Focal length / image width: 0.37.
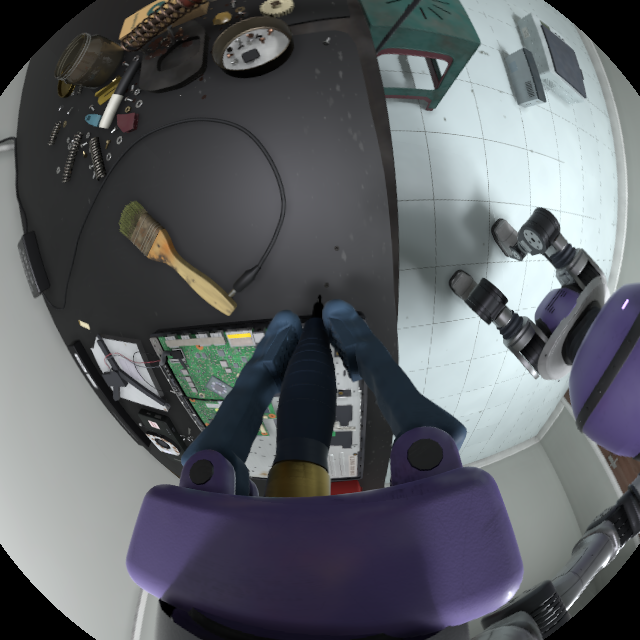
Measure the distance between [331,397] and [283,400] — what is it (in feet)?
0.057

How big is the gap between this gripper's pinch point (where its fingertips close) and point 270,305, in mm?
87

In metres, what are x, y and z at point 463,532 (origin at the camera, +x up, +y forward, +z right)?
(-0.035, 0.022, 0.024)

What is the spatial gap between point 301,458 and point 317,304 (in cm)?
11.1

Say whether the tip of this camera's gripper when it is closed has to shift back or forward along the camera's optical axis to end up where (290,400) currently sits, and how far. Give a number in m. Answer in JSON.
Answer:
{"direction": "back", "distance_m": 0.060}

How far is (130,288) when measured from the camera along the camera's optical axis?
0.665 feet

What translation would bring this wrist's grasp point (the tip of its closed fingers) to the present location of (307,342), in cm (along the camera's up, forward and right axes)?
(-0.7, -2.8, -0.3)

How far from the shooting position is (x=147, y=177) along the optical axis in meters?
0.148

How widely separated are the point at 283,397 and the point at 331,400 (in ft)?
0.056

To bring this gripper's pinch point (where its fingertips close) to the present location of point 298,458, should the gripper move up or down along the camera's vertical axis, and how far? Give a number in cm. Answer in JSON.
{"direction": "down", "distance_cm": 3.5}

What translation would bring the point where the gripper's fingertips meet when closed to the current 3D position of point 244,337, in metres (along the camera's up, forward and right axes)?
(-0.012, 0.068, -0.065)

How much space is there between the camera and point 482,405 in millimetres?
1401

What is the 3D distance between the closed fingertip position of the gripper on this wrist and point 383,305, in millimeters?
95

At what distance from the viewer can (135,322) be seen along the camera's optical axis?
22.4 cm

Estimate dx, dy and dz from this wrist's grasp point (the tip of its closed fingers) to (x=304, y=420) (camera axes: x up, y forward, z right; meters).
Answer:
(-0.028, -0.067, -0.002)

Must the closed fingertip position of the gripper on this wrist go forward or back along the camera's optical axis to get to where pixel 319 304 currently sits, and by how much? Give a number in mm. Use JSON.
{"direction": "forward", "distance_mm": 21}

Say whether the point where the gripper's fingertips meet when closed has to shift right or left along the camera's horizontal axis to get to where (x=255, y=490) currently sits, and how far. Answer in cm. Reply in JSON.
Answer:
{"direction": "left", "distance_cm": 2.0}

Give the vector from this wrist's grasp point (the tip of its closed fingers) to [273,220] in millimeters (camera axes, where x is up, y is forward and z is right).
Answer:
(83, 38, -34)

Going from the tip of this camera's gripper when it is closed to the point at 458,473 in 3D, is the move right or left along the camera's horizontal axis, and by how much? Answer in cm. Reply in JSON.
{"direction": "right", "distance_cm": 3.0}

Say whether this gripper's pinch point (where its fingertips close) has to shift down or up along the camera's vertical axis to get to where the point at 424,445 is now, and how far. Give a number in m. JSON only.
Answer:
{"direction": "down", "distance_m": 0.028}
